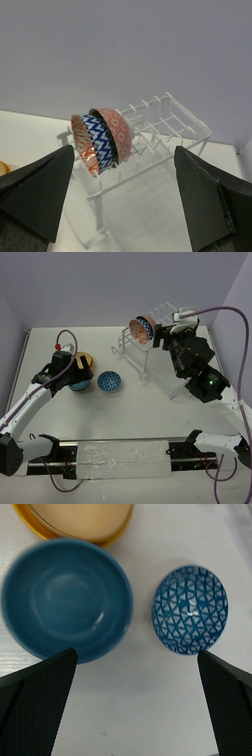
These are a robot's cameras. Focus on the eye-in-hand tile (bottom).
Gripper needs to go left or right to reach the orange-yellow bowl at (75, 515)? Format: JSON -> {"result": "left"}
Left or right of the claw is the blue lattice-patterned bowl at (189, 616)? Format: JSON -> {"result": "right"}
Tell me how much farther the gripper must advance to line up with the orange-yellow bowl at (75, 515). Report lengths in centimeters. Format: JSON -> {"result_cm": 17.3}
